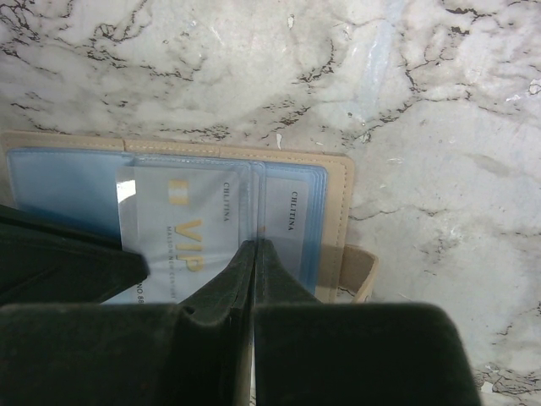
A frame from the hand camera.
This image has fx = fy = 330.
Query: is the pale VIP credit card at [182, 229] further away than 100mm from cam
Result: yes
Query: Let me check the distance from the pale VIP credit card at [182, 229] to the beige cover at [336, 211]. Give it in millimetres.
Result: Roughly 70mm.
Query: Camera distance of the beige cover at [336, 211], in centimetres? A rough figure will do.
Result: Around 15cm.
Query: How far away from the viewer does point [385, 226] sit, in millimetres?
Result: It's about 150mm away.
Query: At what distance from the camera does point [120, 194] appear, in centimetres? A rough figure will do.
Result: Maybe 15cm.
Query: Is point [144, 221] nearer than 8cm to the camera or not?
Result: no
